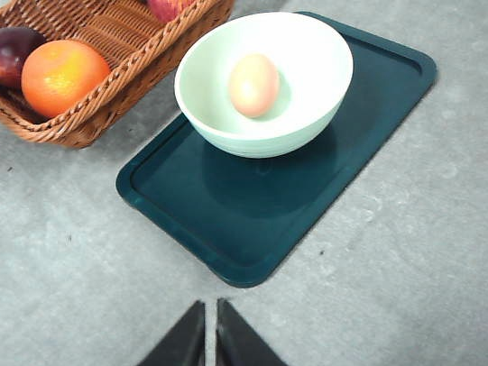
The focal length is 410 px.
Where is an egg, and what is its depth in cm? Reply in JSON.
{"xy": [254, 80], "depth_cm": 33.9}
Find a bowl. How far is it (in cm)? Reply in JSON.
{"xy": [311, 56], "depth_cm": 34.0}
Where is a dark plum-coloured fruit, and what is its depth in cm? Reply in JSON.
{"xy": [4, 51], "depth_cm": 37.7}
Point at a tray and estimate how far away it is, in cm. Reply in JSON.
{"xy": [239, 211], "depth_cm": 32.3}
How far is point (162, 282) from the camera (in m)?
0.310
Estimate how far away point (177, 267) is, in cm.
31.4
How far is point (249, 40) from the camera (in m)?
0.354
